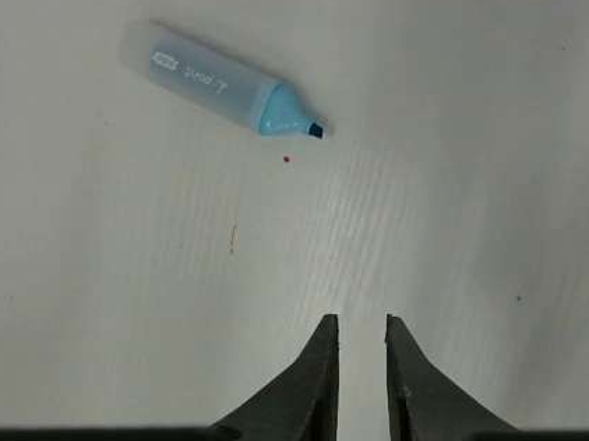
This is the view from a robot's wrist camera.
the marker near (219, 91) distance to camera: 23 centimeters
